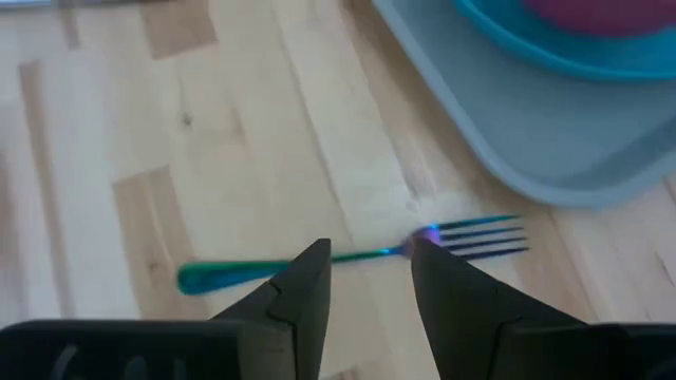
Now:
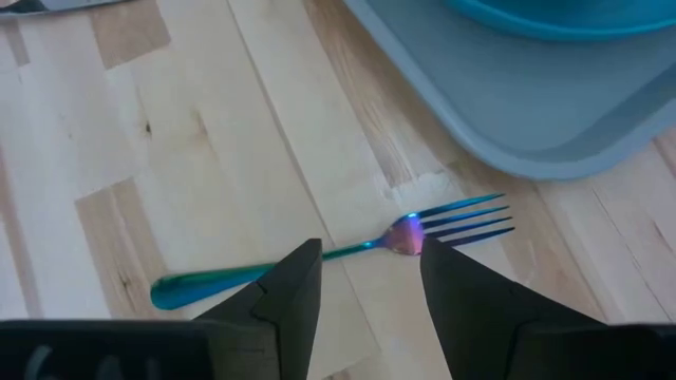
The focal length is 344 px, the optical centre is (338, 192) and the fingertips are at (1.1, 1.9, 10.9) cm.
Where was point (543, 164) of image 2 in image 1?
[558, 190]
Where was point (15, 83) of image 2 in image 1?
[64, 65]
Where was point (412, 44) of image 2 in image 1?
[442, 64]
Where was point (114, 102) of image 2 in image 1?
[157, 93]
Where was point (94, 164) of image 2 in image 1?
[133, 149]
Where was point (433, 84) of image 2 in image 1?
[461, 105]
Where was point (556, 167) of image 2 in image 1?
[570, 195]
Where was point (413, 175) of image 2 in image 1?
[435, 190]
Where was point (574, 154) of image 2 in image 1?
[587, 185]
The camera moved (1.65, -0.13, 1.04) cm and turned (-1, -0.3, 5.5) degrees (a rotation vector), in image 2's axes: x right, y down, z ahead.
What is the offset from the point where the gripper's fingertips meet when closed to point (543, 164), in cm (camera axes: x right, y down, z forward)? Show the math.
In image 1: (558, 190)
Lens distortion: small, but the shift is too small to rely on once the turn is undone
Estimated depth ≈ 18.2 cm
Right of the camera ≈ 11.0 cm
Down from the camera ≈ -1.5 cm
From the fingertips = (right, down, depth) - fingertips = (11.0, -1.5, 18.2) - (1.1, 1.9, 10.9) = (9.9, -3.4, 7.3) cm
If I closed now, would that point be between the fingertips? no
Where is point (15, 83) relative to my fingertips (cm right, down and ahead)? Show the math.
In image 1: (64, 65)
Lens distortion: small
With the camera's turn undone = (64, 65) rotated by (1, 0.3, -5.5) degrees = (54, 86)
Shift in x = 54 - 15 = 39 px
Pixels from centre = 54 - 338 = -284 px
Depth = (focal length × move right - pixels from centre × move ahead) / shift = (344 × 1.65 - (-284) × 1.04) / 39 = (567.6 - (-295.36)) / 39 = 862.96 / 39 = 22.1 cm
Right of the camera ≈ -21.0 cm
Down from the camera ≈ -7.1 cm
From the fingertips = (right, down, depth) - fingertips = (-21.0, -7.1, 22.1) - (1.1, 1.9, 10.9) = (-22.1, -9.0, 11.2) cm
If I closed now, would that point be between the fingertips? no
